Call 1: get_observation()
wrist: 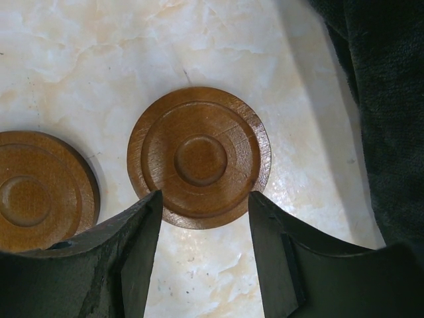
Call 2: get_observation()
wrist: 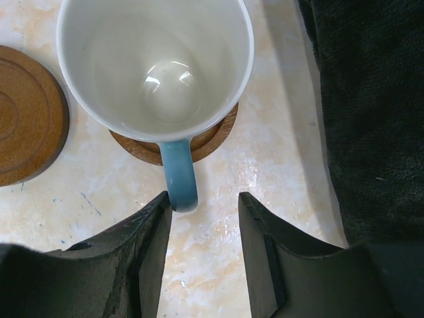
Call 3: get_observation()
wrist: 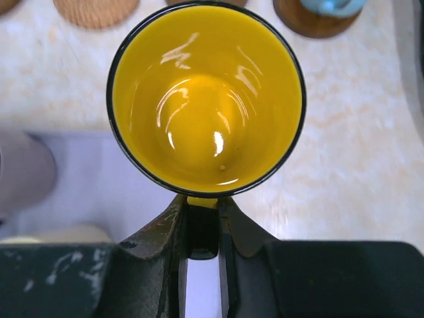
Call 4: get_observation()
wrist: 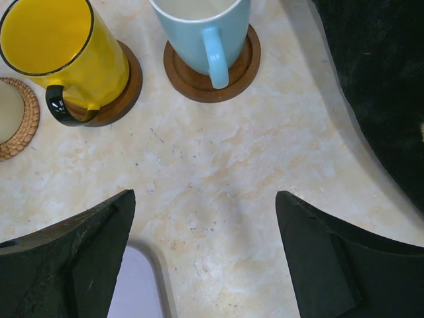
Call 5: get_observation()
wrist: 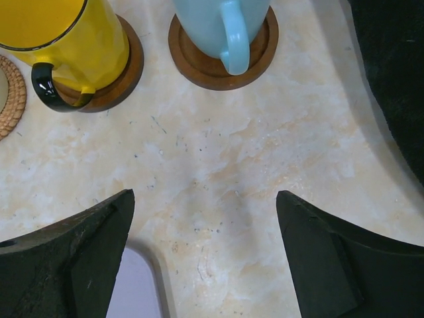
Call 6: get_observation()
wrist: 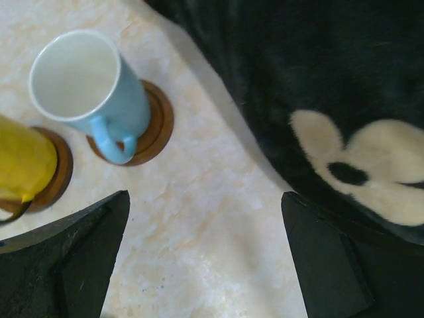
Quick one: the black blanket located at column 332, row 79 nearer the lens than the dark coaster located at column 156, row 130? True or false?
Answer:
true
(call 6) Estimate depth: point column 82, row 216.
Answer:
9.9 cm
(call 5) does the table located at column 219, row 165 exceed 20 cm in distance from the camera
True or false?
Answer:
true
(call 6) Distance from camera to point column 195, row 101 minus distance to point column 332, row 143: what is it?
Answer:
16.0 cm
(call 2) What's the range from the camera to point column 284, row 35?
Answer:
22.5 cm
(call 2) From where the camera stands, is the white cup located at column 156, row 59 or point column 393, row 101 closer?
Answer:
point column 393, row 101
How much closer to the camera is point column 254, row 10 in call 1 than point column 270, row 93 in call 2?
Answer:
3.1 cm
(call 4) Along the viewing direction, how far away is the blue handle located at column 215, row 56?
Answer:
18.5 cm
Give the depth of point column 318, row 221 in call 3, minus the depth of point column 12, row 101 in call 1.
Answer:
9.4 cm
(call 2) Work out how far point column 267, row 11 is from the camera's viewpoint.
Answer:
22.3 cm
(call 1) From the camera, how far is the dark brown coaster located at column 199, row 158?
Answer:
20.1 cm
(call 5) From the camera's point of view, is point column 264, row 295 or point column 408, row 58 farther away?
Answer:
point column 264, row 295
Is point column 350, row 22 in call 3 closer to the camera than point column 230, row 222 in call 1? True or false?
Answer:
false
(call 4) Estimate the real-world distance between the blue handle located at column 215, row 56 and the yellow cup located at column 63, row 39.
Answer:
18.9 cm
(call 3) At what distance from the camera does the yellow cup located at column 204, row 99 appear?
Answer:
16.4 cm
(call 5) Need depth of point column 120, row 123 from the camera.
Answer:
26.5 cm
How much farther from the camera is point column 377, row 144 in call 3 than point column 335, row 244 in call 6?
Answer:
21.5 cm
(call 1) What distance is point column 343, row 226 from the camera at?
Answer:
21.9 cm
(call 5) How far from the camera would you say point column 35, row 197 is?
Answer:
26.3 cm
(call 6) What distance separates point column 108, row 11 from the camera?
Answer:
36.1 cm
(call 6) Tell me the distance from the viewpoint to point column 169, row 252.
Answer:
28.0 cm
